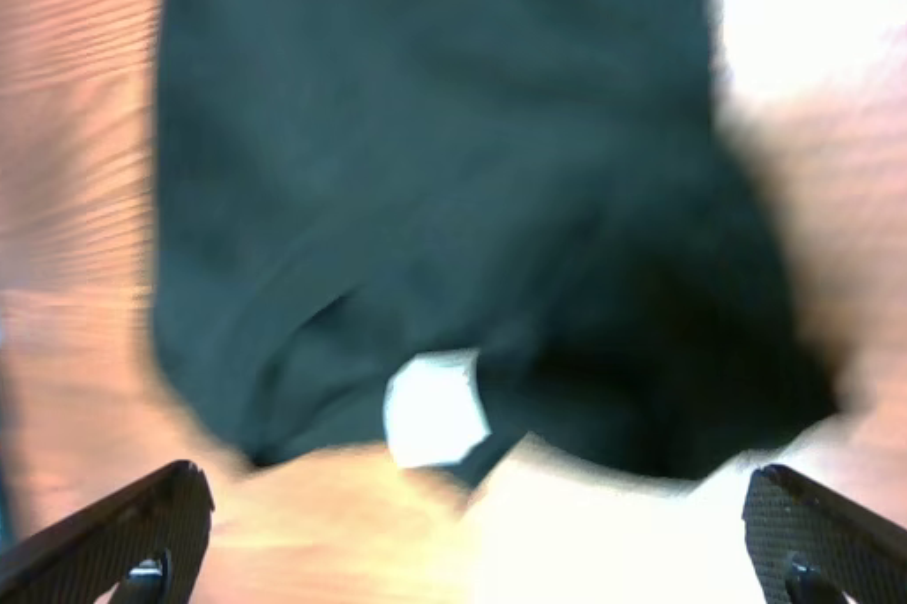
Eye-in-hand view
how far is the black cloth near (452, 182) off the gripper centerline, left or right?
1.1 cm left.
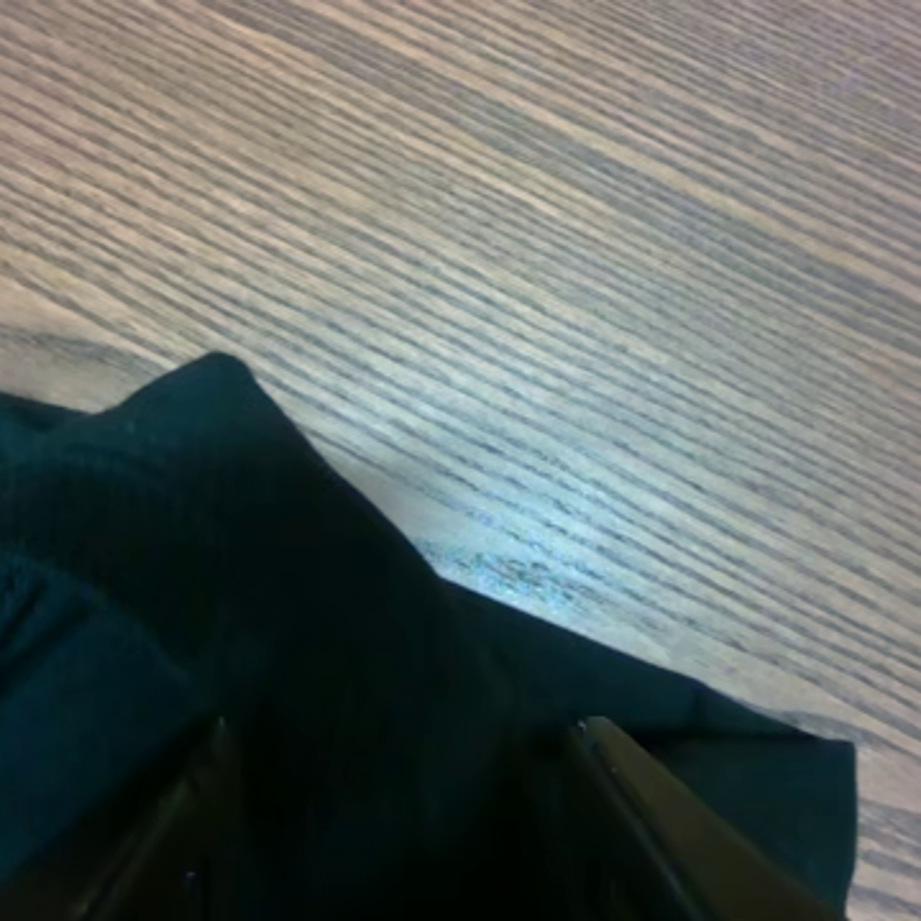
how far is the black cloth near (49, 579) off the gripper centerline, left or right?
4.0 cm left.
